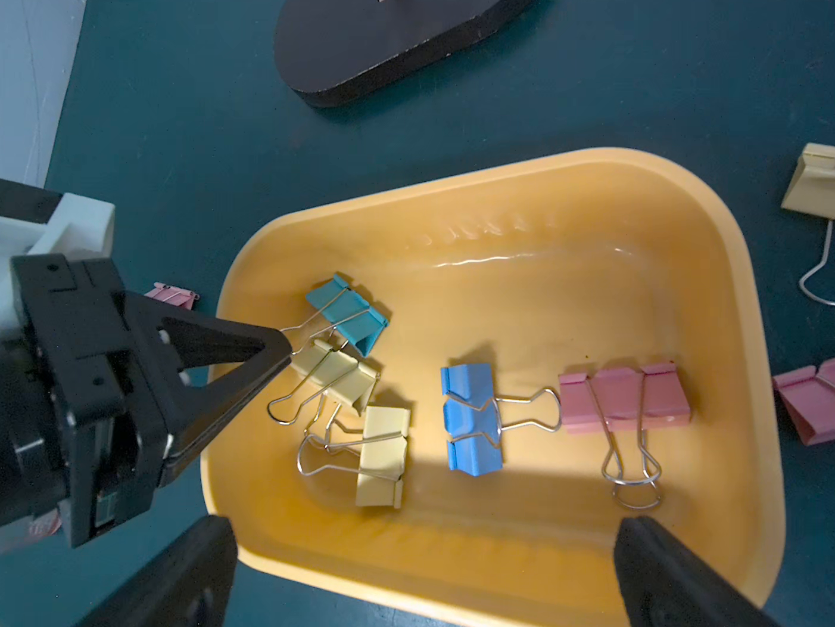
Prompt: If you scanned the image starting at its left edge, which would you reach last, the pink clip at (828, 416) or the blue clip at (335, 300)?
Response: the pink clip

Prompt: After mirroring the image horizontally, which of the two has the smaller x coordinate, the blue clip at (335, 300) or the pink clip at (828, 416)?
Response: the pink clip

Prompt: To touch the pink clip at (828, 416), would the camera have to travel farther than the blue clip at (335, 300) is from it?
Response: no

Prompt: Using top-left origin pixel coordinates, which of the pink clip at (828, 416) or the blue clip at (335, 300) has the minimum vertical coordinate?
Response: the blue clip

